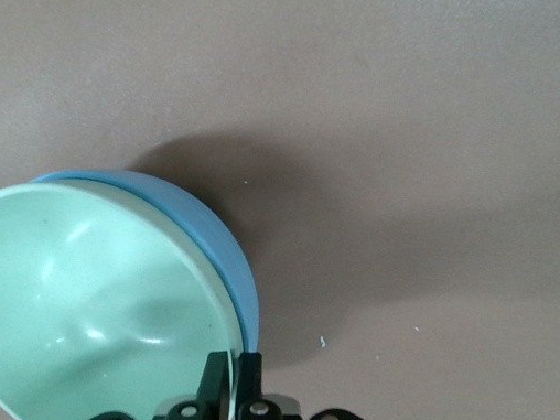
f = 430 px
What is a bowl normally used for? Holding or serving food
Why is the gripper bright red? It isn't; the gripper is black.
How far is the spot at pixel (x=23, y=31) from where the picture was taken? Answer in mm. About 201 mm.
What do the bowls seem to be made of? They seem to be made of smooth, glossy plastic or a similar hard material.
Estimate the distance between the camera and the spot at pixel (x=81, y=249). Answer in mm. About 185 mm.
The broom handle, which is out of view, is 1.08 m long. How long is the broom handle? 1.08 m
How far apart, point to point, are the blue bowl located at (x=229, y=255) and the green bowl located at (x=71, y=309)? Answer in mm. About 85 mm.
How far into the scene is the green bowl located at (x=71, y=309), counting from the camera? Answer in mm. About 190 mm.
